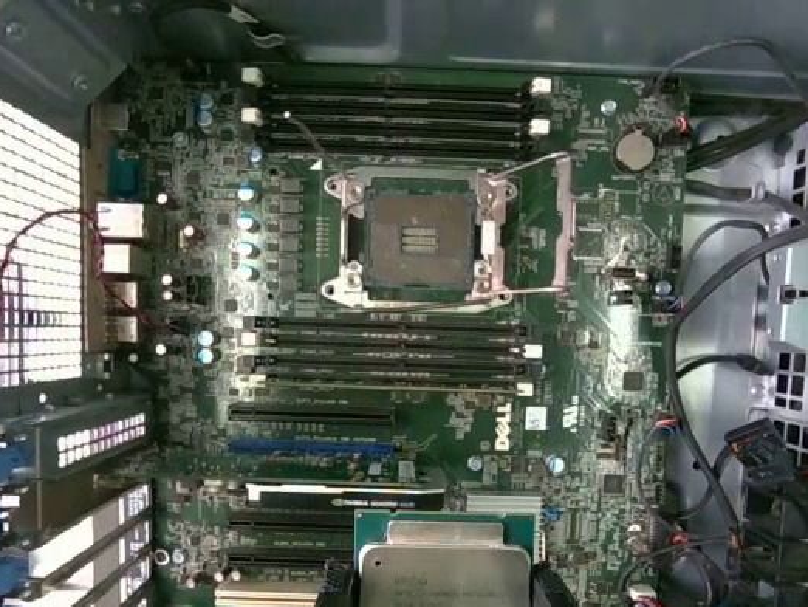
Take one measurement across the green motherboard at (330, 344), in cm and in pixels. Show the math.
Real size ~ 28.0 cm
Endpoints: (150, 344), (660, 344)
Size in the image = 660 - 150 = 510 px
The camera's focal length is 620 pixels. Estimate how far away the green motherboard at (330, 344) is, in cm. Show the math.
Depth = focal length * real size / size in the image = 620 * 28.0 / 510 = 34.0 cm
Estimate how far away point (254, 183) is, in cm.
32.9
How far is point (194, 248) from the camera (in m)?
0.332
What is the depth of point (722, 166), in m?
0.347
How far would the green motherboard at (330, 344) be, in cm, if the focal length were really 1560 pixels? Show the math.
Depth = focal length * real size / size in the image = 1560 * 28.0 / 510 = 85.6 cm
